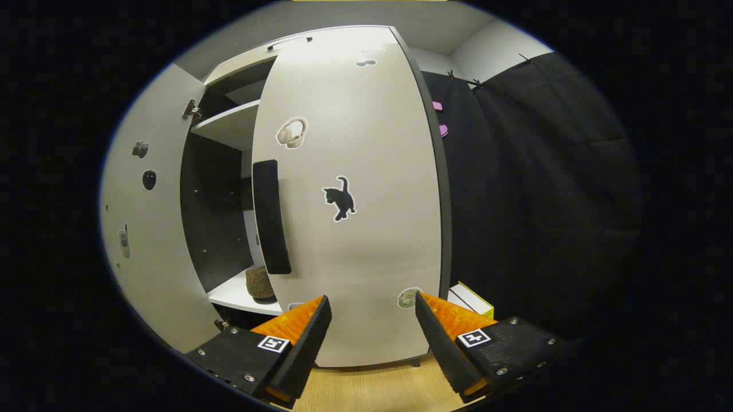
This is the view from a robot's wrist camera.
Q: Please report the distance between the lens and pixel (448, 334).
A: I'd say 0.074 metres.
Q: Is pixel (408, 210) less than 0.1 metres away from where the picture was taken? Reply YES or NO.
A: NO
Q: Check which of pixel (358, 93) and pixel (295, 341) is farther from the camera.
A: Pixel (358, 93) is further.
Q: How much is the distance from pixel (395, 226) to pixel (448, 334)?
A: Roughly 0.163 metres.
